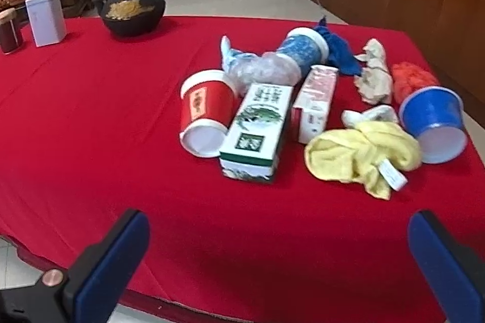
**Question:** If a tool sweeps the black teapot leftward in the camera image, does the black teapot get closer to the blue cup at x=302, y=48? Return JSON.
**Answer:** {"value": "no"}

**Question:** Would it be correct to say the red cup at x=204, y=110 sits farther from the lens than the black teapot? Return JSON.
**Answer:** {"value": "no"}

**Question:** Which way should the camera turn, left or right, for the white tin at x=44, y=25 to still be visible after whatever is at the centre of the current view has left the frame? Return JSON.
**Answer:** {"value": "left"}

**Question:** If you covered the left half of this photo with your hand, would most of the black teapot still be visible? Return JSON.
**Answer:** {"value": "no"}

